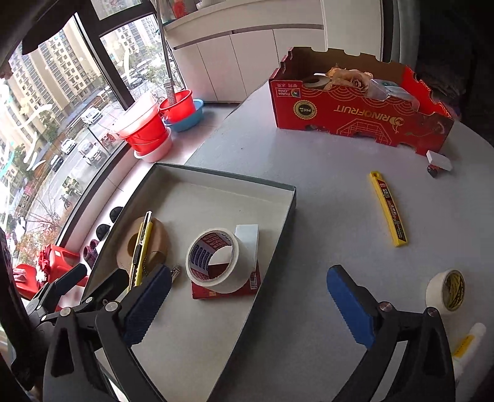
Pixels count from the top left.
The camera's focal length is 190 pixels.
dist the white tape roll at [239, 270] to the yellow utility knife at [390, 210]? 17.7 cm
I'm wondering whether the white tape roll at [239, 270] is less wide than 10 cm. yes
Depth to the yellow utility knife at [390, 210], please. 17.4 cm
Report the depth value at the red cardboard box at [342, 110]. 21.7 cm
